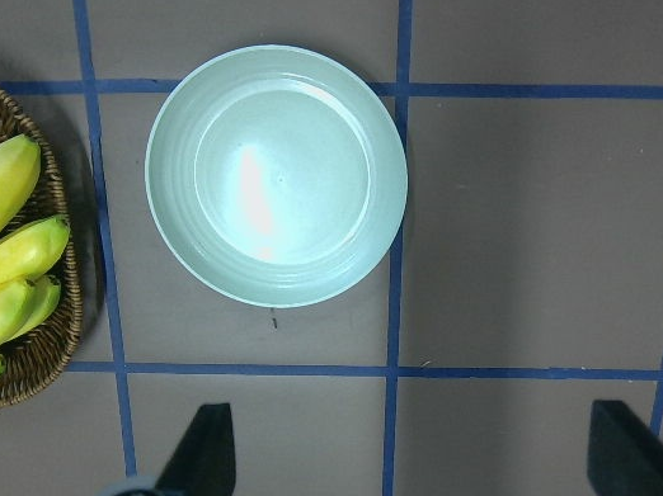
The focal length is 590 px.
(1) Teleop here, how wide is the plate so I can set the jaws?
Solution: 198 millimeters
